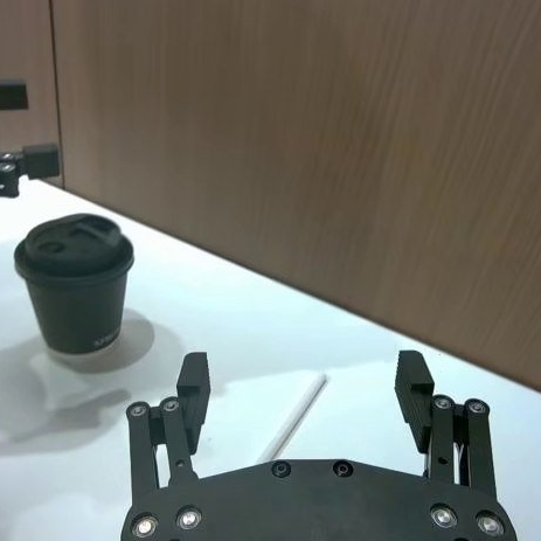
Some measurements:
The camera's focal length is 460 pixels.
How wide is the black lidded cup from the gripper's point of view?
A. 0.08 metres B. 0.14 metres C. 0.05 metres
A
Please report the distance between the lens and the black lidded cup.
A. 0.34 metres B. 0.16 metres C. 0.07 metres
A
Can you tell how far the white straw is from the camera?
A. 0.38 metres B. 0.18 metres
A
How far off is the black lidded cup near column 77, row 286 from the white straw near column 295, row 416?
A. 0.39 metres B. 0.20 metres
B
